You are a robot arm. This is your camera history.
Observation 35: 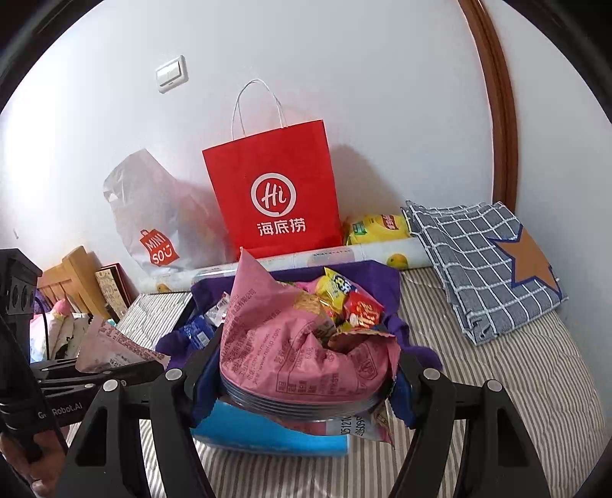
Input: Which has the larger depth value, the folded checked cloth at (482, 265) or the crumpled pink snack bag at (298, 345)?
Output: The folded checked cloth is farther.
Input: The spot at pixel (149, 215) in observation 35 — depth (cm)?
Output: About 40 centimeters from the camera.
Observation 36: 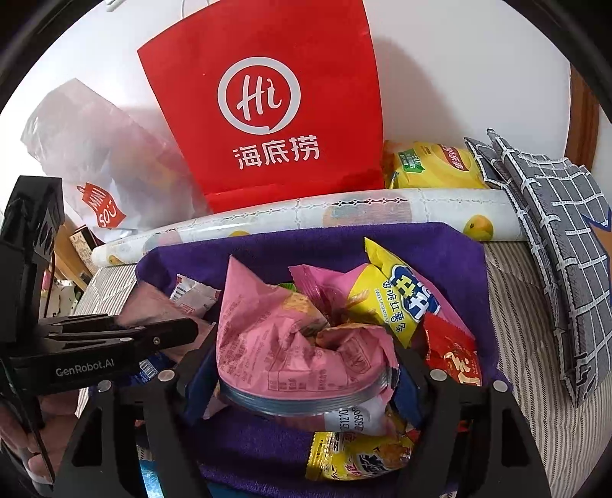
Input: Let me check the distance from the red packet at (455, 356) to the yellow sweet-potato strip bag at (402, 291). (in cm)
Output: Roughly 5 centimeters.
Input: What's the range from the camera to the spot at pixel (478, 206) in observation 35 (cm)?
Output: The camera is 41 centimeters from the spot at pixel (478, 206) in observation 35.
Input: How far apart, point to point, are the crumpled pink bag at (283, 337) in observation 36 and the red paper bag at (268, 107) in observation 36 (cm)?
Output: About 20 centimeters, straight-line.
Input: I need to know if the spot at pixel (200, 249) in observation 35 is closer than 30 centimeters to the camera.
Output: no
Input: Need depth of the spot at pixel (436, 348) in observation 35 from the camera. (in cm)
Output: About 26 centimeters from the camera.
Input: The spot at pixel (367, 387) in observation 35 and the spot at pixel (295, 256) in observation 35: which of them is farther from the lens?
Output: The spot at pixel (295, 256) in observation 35 is further away.
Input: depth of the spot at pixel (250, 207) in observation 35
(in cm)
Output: 43 centimeters from the camera.
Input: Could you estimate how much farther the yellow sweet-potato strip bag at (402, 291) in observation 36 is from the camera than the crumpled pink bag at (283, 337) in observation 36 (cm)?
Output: About 3 centimeters.
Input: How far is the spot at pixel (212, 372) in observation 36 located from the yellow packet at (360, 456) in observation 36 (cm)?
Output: 8 centimeters or so.
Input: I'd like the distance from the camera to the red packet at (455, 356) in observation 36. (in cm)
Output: Roughly 10 centimeters from the viewpoint.
